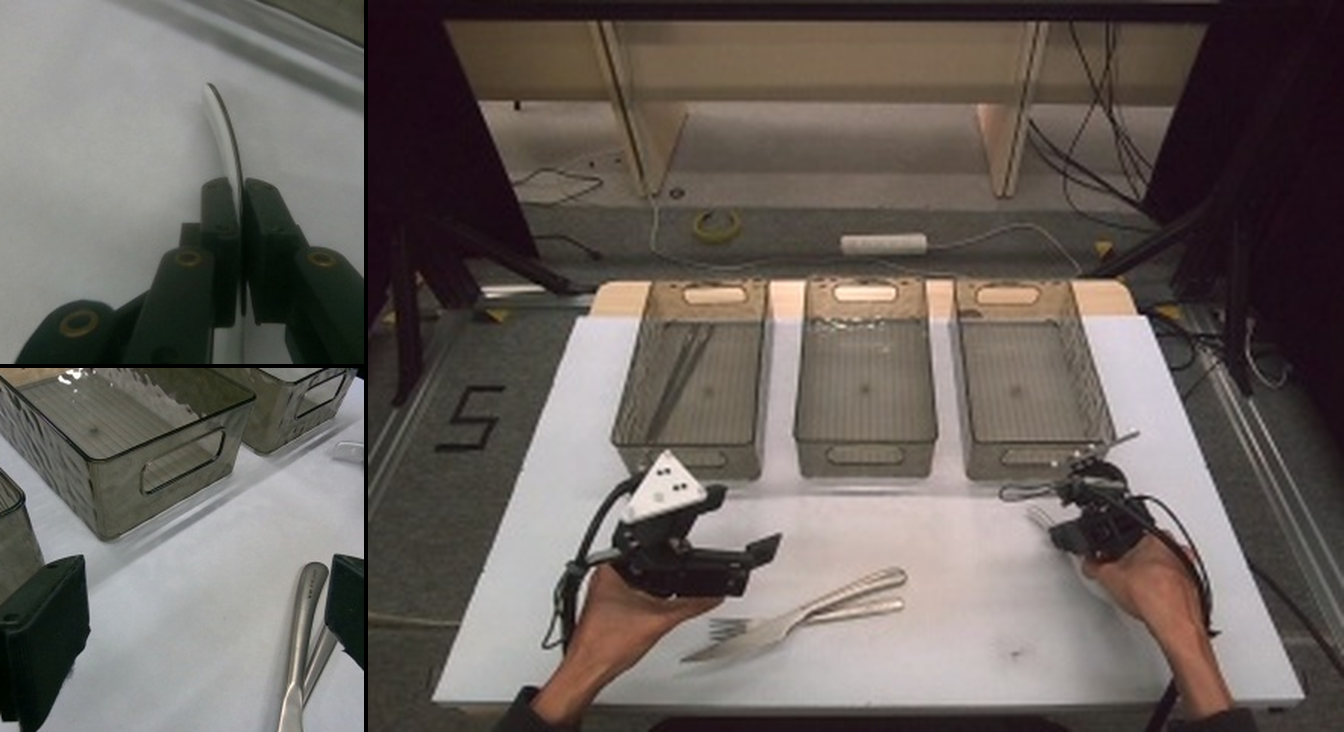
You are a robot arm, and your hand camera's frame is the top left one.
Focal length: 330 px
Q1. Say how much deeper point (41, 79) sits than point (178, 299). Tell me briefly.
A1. Depth-wise, point (41, 79) exceeds point (178, 299) by 2.7 in.

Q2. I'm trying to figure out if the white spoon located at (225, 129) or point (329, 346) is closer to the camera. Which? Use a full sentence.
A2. Between the white spoon located at (225, 129) and point (329, 346), the one that comes first in depth is point (329, 346).

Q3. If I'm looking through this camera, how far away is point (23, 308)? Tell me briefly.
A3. The picture puts point (23, 308) at a depth of 4.7 in.

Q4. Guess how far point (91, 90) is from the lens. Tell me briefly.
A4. The depth of point (91, 90) is 4.9 in.

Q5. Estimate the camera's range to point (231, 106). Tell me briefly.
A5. The range from the camera to point (231, 106) is 4.7 in.

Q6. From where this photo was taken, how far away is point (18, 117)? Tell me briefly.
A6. Looking through the camera, point (18, 117) is about 5.0 in away.

